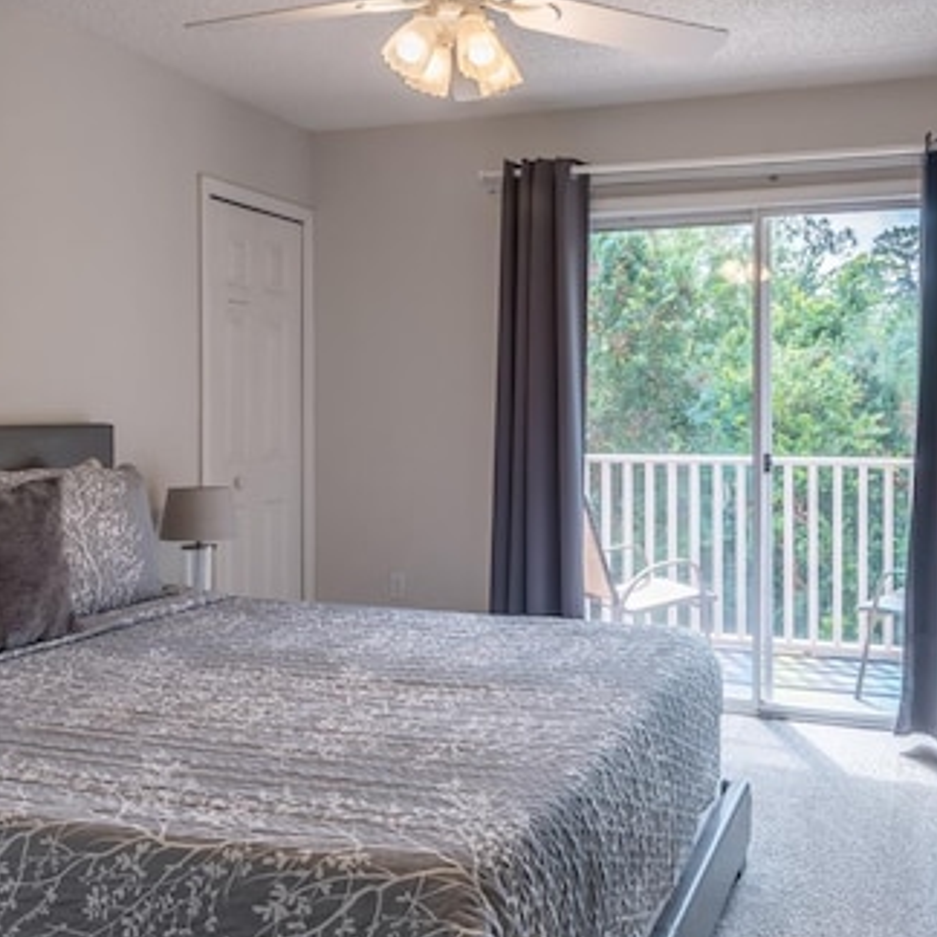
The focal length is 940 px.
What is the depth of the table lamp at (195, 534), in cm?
328.9
